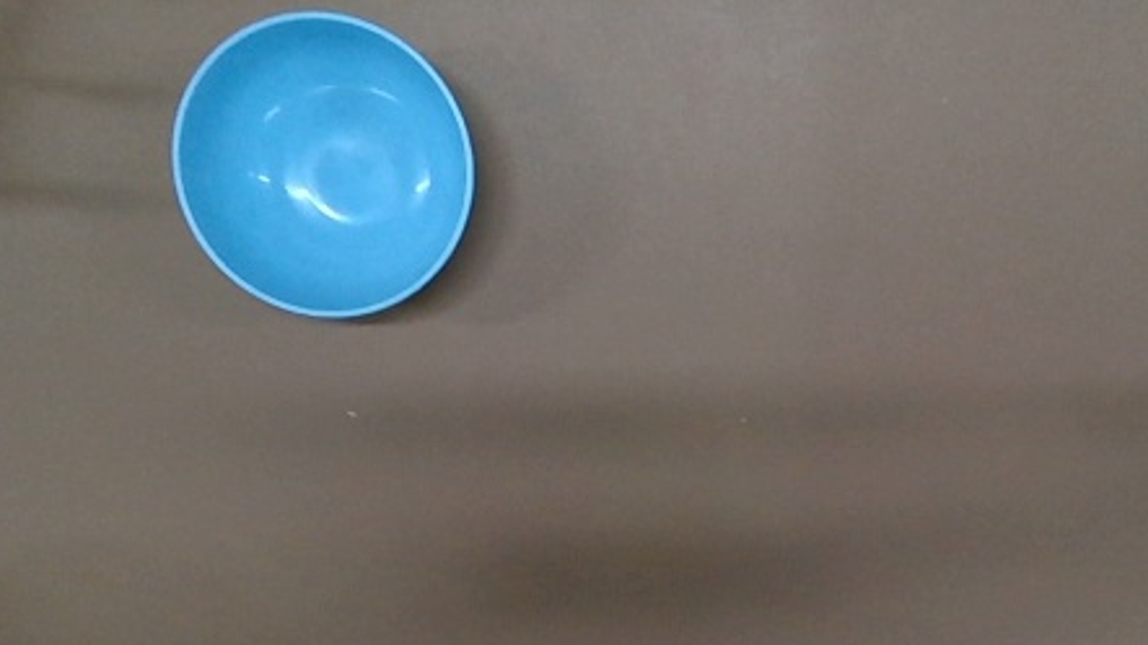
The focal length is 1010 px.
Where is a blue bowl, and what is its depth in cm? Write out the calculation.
Location: (322, 141)
Edge pixels: (323, 14), (323, 317)
Size in the image = 317 - 14 = 303 px
Physical size ≈ 13.6 cm
Depth = focal length × physical size / size in the image = 1010 × 13.6 / 303 = 45.3 cm
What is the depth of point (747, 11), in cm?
49.2
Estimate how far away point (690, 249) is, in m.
0.516
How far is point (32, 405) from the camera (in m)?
0.522
